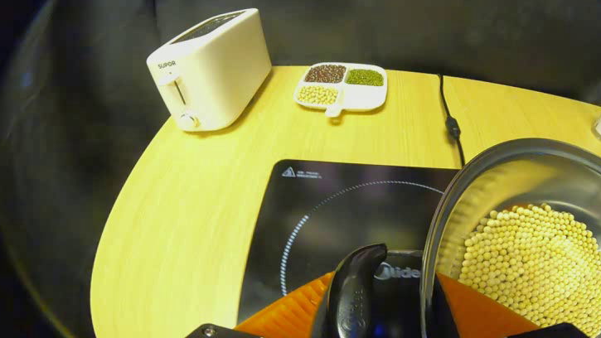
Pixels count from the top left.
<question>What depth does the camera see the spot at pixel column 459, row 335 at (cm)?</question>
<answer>6.2</answer>
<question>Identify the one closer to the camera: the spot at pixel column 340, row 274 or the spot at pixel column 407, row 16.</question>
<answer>spot at pixel column 340, row 274</answer>
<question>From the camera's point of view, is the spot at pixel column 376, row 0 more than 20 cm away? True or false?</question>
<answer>True.</answer>
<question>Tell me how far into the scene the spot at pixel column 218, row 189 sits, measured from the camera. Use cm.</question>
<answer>33.6</answer>
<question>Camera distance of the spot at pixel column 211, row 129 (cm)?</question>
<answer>40.2</answer>
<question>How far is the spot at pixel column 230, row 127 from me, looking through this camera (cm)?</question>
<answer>42.2</answer>
